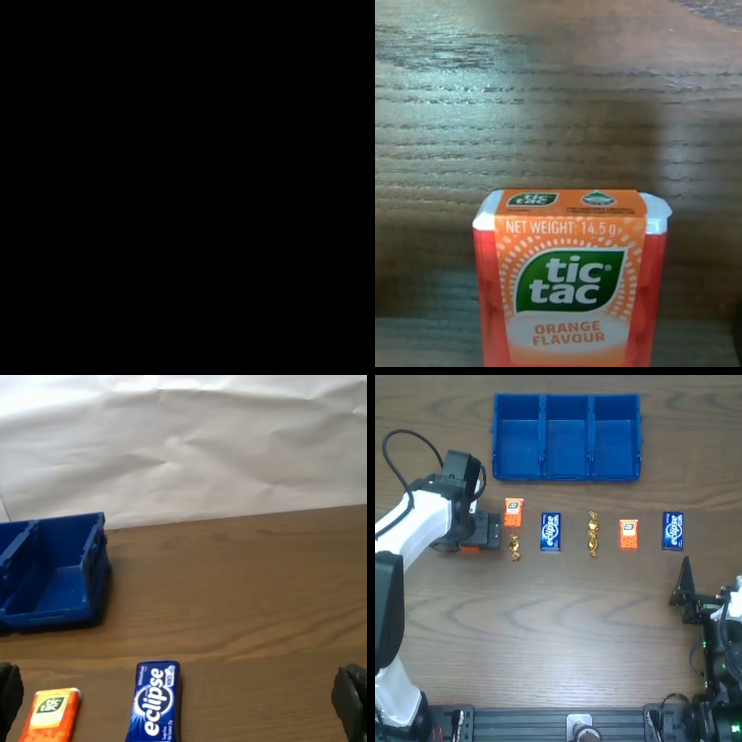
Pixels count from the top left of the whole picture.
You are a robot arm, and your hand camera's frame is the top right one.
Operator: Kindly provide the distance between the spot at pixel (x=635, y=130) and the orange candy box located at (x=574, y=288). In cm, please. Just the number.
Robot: 3.6
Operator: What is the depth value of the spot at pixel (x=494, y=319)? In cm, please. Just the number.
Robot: 8.4
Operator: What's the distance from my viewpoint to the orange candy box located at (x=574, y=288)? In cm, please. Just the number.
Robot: 8.1
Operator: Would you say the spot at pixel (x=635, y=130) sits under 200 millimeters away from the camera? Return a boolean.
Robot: true
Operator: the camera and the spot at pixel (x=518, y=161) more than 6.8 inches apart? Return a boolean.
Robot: false
